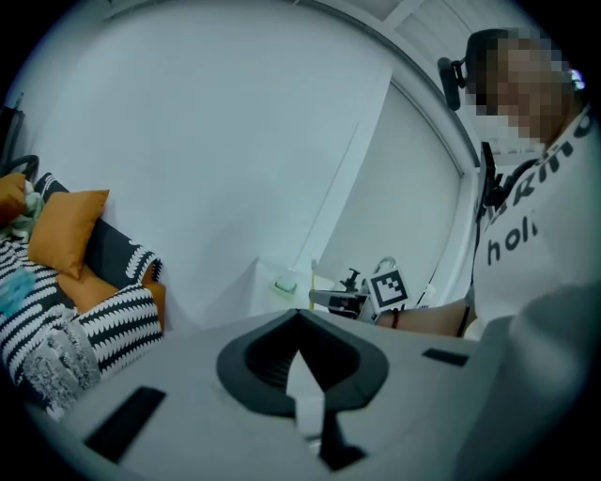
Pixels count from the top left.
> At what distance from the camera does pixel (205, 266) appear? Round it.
19 inches.
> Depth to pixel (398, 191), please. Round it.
34 inches.
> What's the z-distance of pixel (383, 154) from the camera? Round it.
31 inches.
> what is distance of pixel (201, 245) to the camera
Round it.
19 inches.
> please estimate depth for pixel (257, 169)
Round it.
19 inches.
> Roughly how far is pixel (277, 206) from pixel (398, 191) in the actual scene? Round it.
35 inches.
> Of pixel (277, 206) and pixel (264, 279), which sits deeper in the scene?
Pixel (277, 206).
